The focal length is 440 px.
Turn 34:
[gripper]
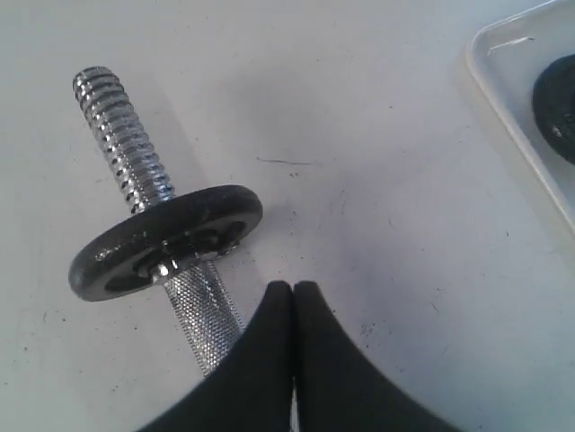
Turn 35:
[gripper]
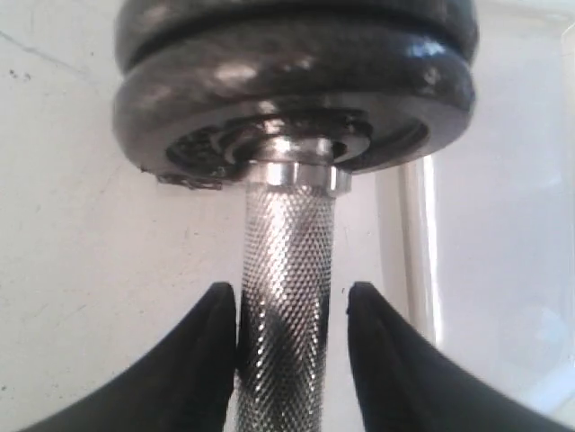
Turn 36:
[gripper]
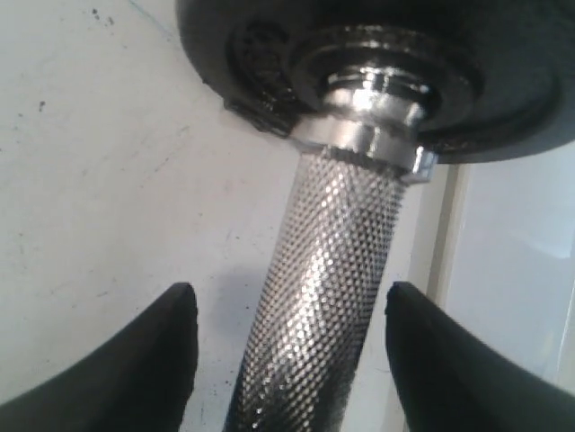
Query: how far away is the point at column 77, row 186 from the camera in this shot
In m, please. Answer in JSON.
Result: {"result_m": 0.107}
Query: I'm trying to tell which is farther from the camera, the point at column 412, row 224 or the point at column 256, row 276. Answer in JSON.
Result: {"result": "point at column 412, row 224"}
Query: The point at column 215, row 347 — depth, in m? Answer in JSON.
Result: {"result_m": 0.136}
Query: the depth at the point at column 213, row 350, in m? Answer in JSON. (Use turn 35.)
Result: {"result_m": 0.081}
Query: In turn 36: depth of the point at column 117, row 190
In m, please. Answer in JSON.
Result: {"result_m": 0.113}
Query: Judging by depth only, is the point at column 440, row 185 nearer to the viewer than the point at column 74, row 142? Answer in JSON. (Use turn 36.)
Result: {"result": false}
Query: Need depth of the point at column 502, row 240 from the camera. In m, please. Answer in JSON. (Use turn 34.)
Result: {"result_m": 0.276}
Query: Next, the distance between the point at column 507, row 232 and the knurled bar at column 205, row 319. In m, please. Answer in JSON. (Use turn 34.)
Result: {"result_m": 0.199}
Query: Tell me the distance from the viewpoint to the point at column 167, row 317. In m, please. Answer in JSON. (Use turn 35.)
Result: {"result_m": 0.145}
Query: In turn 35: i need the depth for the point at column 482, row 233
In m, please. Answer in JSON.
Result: {"result_m": 0.255}
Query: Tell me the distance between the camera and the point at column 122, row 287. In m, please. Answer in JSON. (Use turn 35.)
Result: {"result_m": 0.137}
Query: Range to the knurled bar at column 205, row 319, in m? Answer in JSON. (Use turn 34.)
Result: {"result_m": 0.182}
